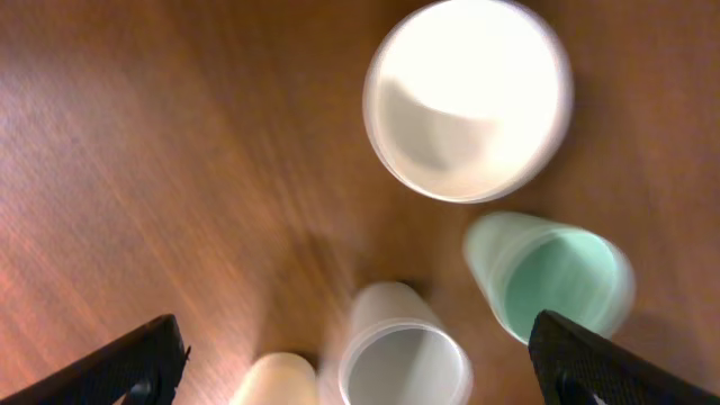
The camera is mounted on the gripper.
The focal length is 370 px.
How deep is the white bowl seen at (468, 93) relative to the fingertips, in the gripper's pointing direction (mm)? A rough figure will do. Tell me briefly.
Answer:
About 202 mm, forward only.
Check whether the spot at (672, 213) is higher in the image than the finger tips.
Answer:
Yes.
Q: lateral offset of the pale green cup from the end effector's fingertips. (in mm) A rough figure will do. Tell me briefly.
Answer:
Approximately 143 mm right.
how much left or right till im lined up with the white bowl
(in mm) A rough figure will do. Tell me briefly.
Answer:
Best guess: 78 mm right.
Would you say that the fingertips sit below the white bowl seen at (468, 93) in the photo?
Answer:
Yes.
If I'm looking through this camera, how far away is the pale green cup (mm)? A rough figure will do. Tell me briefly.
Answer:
Close to 280 mm.
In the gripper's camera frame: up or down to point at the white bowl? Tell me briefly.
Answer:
Looks like up.
